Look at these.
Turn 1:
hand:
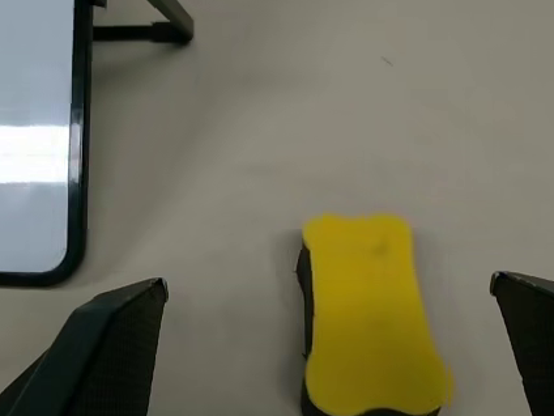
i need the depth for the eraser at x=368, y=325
The eraser at x=368, y=325 sits about 150 mm away.
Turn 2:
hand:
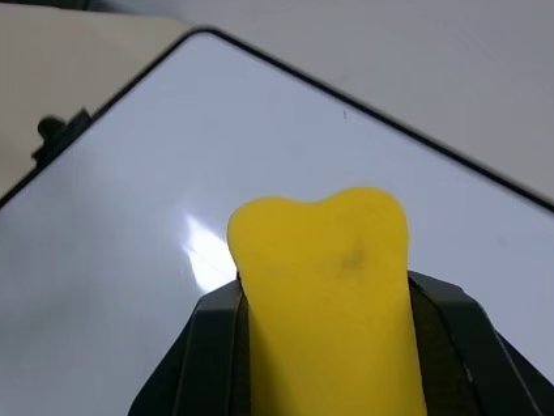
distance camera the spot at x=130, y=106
It's about 243 mm away.
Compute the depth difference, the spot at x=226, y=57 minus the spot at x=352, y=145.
It's 39 mm deeper.
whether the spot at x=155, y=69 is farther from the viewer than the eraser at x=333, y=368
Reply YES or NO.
YES
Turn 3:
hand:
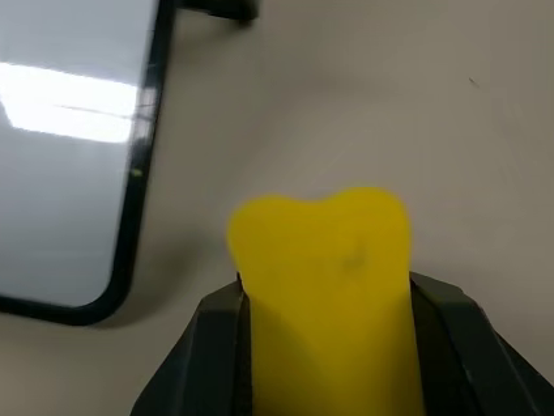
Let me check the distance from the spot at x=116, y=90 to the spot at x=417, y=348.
Roughly 89 mm in a straight line.
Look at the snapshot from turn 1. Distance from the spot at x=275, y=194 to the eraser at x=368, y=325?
Around 69 mm, point to point.
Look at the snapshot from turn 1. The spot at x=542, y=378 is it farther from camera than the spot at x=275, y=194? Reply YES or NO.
NO
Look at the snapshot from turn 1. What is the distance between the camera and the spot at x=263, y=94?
I'd say 217 mm.
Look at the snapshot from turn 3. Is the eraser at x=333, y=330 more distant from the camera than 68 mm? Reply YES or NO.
YES
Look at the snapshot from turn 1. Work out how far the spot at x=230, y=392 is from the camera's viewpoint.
The depth is 161 mm.
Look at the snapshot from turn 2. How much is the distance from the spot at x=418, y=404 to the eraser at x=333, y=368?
15 mm or so.
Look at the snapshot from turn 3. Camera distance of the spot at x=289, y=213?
Roughly 99 mm.
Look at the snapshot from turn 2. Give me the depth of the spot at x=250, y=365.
Approximately 86 mm.
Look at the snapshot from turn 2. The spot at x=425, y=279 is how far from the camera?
Its depth is about 97 mm.
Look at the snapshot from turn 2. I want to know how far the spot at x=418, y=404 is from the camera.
81 mm.
